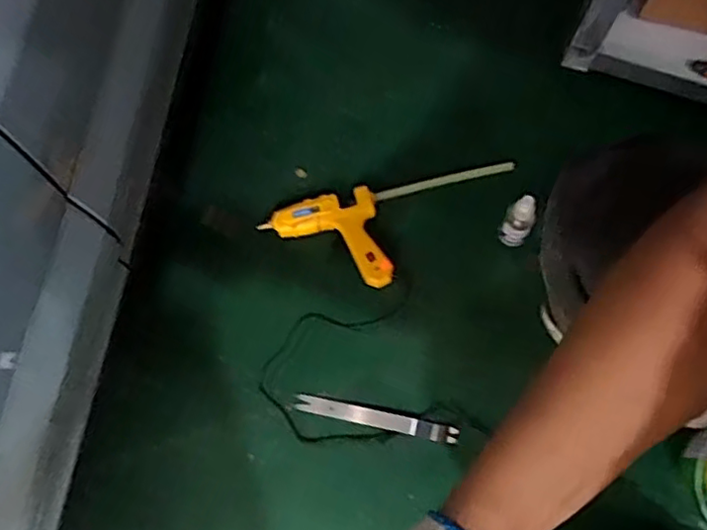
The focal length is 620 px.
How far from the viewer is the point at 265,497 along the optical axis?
0.873m

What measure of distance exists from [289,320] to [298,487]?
23.4 cm

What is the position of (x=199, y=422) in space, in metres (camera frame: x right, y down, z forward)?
(-0.221, 0.227, 0.910)

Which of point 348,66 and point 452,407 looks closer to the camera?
point 452,407

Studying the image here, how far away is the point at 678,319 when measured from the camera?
1.093ft

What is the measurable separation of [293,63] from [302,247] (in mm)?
396

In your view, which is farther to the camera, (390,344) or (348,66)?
(348,66)

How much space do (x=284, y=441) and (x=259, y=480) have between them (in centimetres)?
6.2

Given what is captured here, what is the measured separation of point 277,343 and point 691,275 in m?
0.659

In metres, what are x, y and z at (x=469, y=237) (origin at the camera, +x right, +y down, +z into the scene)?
(0.186, -0.044, 0.989)

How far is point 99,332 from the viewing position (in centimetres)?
66.6

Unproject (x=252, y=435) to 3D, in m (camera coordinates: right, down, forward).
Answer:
(-0.142, 0.241, 0.889)

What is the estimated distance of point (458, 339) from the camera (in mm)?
921

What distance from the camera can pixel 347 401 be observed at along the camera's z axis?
88.8cm

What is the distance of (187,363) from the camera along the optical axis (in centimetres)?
92.0

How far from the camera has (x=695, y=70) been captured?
854 mm

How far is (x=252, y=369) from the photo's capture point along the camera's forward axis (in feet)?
2.989

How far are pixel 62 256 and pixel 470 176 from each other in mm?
647

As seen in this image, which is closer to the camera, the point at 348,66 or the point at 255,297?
the point at 255,297

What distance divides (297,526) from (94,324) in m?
0.408

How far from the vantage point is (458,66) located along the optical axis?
1.044 meters
